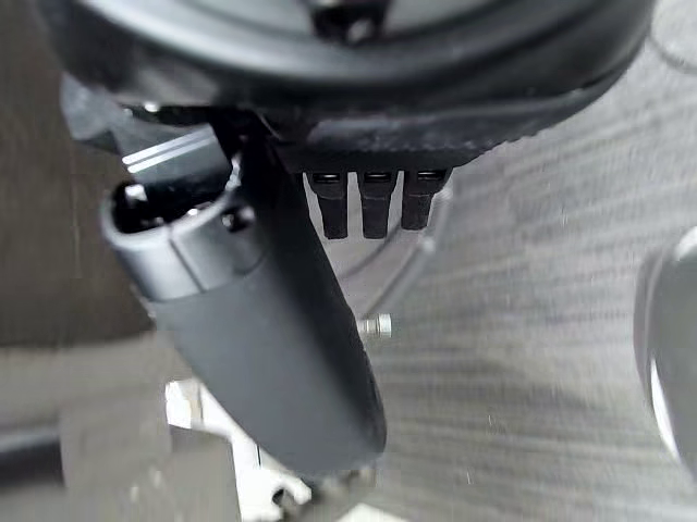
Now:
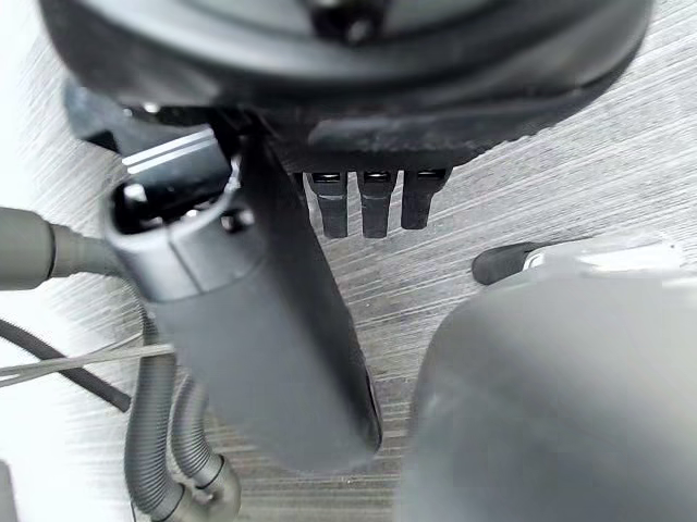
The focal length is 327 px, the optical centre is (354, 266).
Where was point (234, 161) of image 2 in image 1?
on the gripper
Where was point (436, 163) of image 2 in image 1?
on the gripper
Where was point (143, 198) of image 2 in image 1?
on the gripper
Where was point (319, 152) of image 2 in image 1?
on the gripper
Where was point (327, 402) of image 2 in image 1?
on the gripper
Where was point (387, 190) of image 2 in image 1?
on the gripper
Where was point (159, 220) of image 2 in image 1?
on the gripper
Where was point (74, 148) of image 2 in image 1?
hidden
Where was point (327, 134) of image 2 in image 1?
on the gripper
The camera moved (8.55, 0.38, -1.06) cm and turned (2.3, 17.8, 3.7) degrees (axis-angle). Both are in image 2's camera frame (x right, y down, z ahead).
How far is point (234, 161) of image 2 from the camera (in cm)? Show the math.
Same point in image 1: it moves with the camera, so can't triangulate
Estimated depth: about 5.2 cm
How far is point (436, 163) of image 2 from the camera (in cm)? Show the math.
Same point in image 1: it moves with the camera, so can't triangulate
Estimated depth: about 9.9 cm
